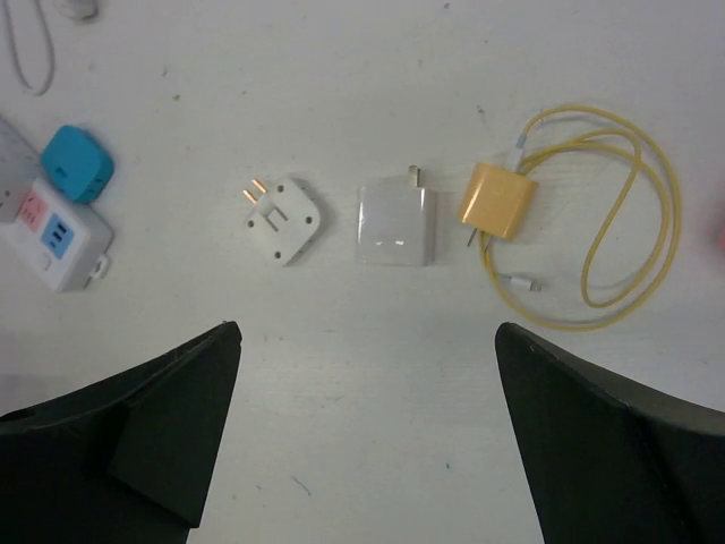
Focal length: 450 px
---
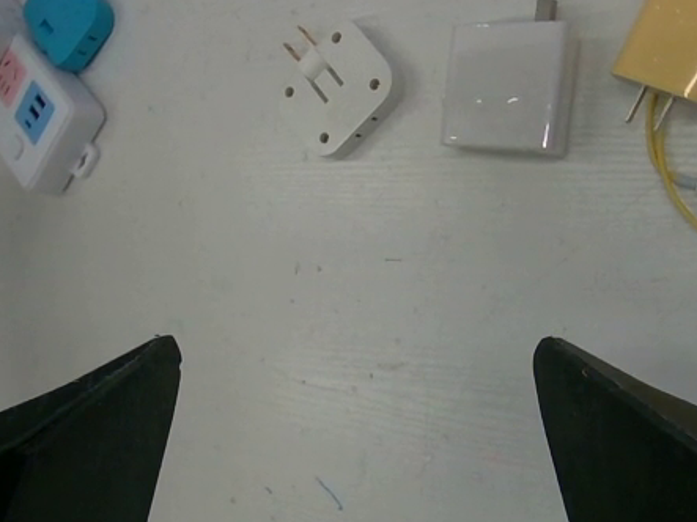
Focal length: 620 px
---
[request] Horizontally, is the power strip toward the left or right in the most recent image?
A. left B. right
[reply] A.
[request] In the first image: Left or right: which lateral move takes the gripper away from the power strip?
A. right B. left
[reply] A.
